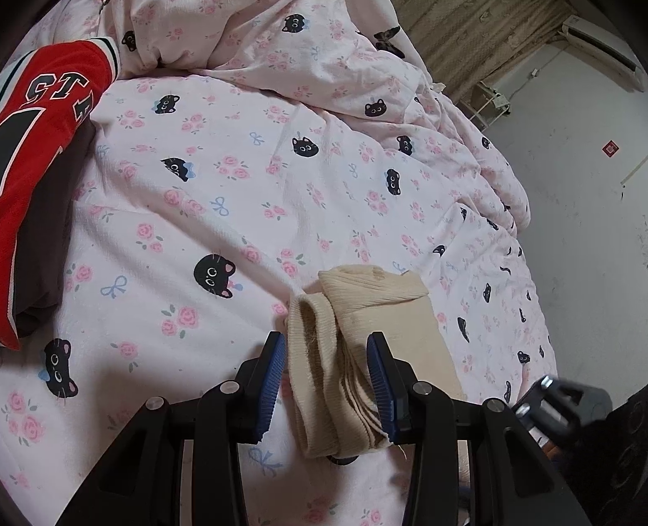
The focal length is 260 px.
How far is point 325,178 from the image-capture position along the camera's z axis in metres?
0.245

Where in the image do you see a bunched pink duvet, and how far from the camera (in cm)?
(322, 56), 22.5 cm

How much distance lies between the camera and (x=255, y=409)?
0.069 meters

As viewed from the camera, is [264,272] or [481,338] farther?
[481,338]

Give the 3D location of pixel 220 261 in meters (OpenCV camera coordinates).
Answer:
(-0.065, -0.002, 0.153)

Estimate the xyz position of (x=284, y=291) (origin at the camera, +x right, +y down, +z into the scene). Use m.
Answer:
(-0.025, 0.018, 0.159)

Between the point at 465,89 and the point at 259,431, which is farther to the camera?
the point at 465,89

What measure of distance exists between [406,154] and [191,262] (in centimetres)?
33.5

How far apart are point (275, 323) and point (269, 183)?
124 mm

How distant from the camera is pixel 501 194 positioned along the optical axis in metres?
0.518

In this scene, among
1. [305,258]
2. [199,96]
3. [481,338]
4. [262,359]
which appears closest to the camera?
[262,359]

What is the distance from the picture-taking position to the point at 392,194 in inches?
11.87

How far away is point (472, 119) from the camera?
1.521m

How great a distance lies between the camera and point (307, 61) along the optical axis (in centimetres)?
22.3

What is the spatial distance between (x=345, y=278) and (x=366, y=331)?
0.036 meters

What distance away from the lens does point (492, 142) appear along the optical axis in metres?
1.506

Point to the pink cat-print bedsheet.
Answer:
[197, 202]

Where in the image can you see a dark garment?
(47, 229)

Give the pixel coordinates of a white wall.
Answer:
(592, 243)

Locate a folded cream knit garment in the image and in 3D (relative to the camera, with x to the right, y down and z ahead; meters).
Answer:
[364, 325], at (0.023, 0.036, 0.144)

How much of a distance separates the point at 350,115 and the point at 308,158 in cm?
12.3

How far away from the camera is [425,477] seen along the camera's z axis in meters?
0.040
